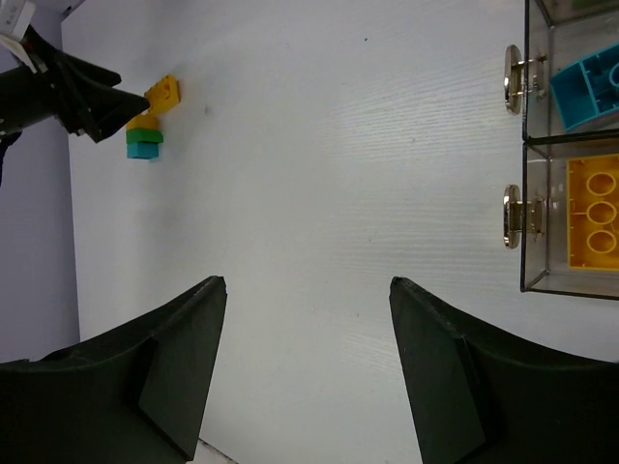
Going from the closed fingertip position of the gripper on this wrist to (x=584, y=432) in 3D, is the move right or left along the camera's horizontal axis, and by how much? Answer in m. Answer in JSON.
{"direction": "right", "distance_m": 0.036}

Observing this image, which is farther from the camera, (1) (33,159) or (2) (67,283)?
(2) (67,283)

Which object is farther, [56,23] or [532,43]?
[56,23]

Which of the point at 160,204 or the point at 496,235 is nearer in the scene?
the point at 496,235

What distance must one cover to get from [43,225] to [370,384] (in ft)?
2.511

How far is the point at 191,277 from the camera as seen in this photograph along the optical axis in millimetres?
511

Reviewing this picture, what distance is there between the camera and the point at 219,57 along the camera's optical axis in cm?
44.6

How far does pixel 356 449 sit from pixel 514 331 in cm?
18.9

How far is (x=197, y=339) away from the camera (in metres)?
0.114

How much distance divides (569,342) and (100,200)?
71.6 cm

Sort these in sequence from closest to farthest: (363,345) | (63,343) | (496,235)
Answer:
(496,235) < (363,345) < (63,343)

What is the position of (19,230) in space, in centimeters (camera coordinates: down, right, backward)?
(0.0, -57.3, -75.3)

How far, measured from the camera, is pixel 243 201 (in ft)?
1.421

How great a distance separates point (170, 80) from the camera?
1.599 ft

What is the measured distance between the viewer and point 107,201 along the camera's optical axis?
668mm

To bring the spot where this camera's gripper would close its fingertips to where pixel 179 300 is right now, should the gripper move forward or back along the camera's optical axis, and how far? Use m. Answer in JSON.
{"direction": "back", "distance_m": 0.033}

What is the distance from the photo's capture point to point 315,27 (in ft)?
1.158

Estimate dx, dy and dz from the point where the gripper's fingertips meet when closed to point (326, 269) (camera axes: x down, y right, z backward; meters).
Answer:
(0.016, 0.019, -0.213)

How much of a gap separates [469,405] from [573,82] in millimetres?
202

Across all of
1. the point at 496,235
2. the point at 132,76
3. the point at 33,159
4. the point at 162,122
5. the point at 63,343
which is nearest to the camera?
the point at 496,235

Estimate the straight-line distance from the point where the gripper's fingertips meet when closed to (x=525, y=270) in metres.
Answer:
0.121

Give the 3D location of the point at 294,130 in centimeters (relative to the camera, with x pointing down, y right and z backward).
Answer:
(-9.8, -1.1, -37.7)

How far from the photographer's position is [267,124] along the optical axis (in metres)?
0.401

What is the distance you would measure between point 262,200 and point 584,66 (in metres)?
0.295

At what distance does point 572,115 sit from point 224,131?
1.129 ft

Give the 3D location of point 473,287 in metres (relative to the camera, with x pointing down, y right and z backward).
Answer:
(0.041, 0.121, -0.275)

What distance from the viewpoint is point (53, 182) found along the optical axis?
2.610ft
